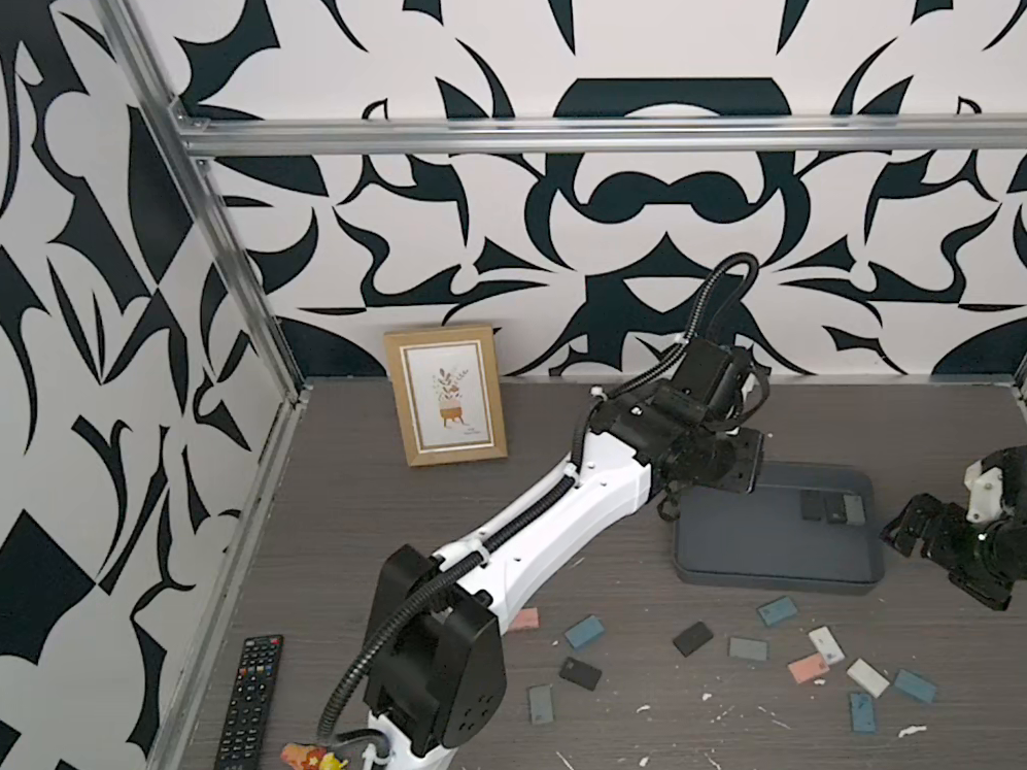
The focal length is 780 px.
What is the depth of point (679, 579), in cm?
100.9
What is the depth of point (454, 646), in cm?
50.3
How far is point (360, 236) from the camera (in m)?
1.075
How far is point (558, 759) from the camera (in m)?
0.869
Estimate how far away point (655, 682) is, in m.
0.923
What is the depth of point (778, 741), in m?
0.884
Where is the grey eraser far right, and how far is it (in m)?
(905, 681), 0.918 m
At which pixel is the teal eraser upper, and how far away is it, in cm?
(774, 610), 97.6 cm
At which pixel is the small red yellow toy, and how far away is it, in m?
(312, 765), 0.826 m
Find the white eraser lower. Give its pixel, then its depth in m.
(868, 677), 0.922 m
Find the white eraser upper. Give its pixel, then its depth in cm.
(825, 643), 94.9 cm
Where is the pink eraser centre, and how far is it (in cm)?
(812, 668), 92.2 cm
